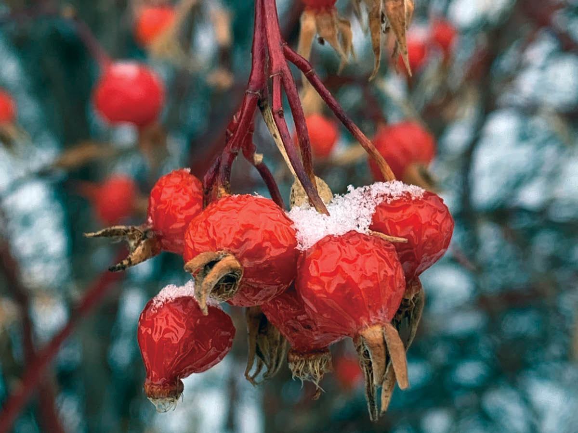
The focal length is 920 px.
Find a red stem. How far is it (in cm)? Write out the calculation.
Location: (338, 110)
Opposite edges: (285, 45), (394, 179)
Size in the image = √((394 − 285)² + (179 − 45)²) = 173 px
True size ≈ 2.4 cm
Depth = focal length × true size / size in the image = 920 × 2.4 / 173 = 12.8 cm
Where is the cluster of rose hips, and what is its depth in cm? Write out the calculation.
Location: (286, 282)
Opposite edges: (112, 267), (445, 250)
Size in the image = √((445 − 112)² + (267 − 250)²) = 333 px
True size ≈ 4.3 cm
Depth = focal length × true size / size in the image = 920 × 4.3 / 333 = 11.9 cm
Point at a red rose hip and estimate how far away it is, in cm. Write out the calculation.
Location: (179, 341)
Opposite edges: (157, 410), (191, 283)
Size in the image = √((191 − 157)² + (410 − 283)²) = 131 px
True size ≈ 1.9 cm
Depth = focal length × true size / size in the image = 920 × 1.9 / 131 = 13.3 cm
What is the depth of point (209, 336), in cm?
12.8
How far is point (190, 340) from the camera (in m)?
0.127
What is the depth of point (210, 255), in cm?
11.2
